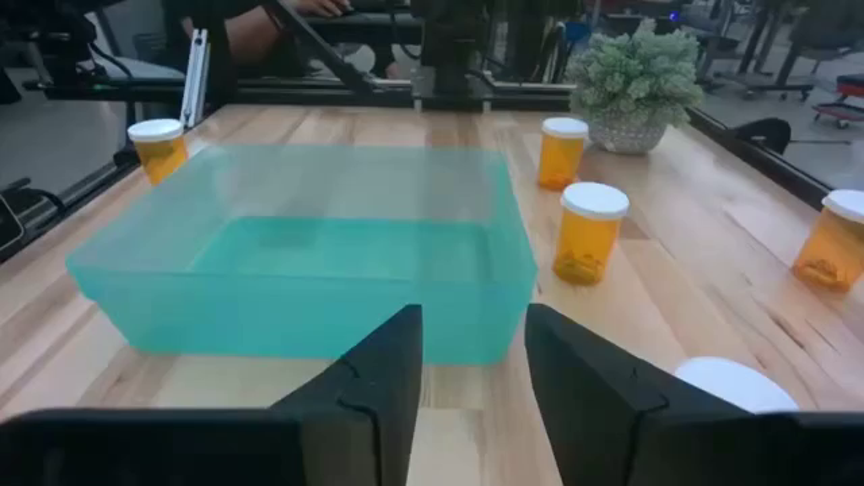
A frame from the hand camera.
> what depth is the white cap near (591, 200) at
In cm, please.
around 30.4cm
> How far sideways must you move the gripper to be aligned with the white cap near (591, 200) (cm)?
9.8cm right
